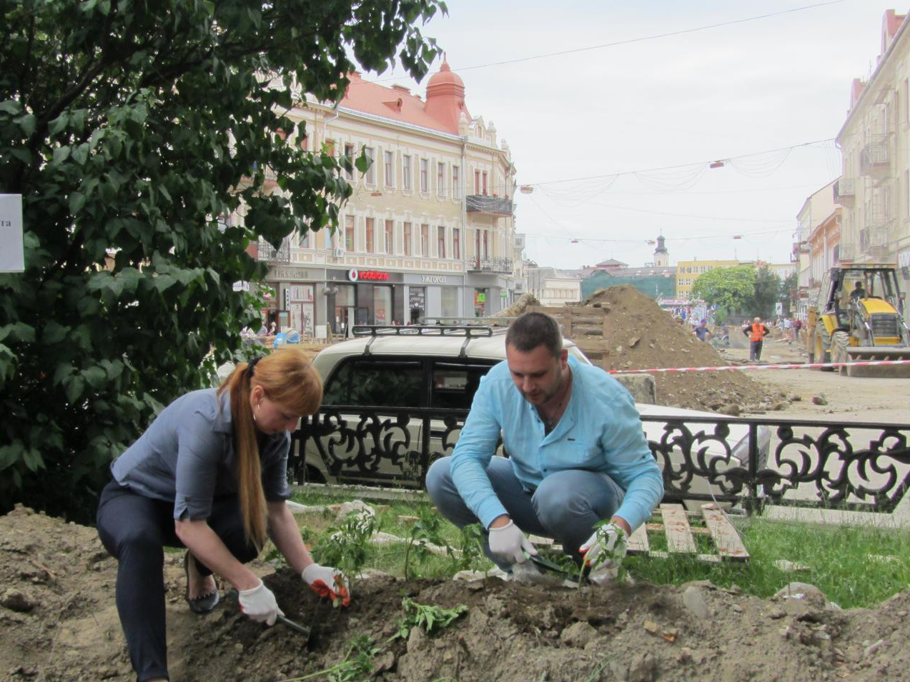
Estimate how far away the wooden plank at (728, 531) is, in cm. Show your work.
Endpoints: (709, 503), (735, 559)
True span: about 30.3 cm
Apparent span = sqrt((735 - 709)^2 + (559 - 503)^2) = 62 px
Focal length: about 880 px
Distance = focal length * true span / apparent span = 880 * 30.3 / 62 = 430.1 cm
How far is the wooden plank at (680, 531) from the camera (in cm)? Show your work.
Endpoints: (673, 504), (683, 553)
True span: about 25.9 cm
Apparent span = sqrt((683 - 673)^2 + (553 - 504)^2) = 50 px
Distance = focal length * true span / apparent span = 880 * 25.9 / 50 = 455.8 cm
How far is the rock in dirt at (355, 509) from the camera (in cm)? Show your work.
Endpoints: (335, 514), (374, 509)
True span: about 26.2 cm
Apparent span = sqrt((374 - 335)^2 + (514 - 509)^2) = 39 px
Distance = focal length * true span / apparent span = 880 * 26.2 / 39 = 591.2 cm
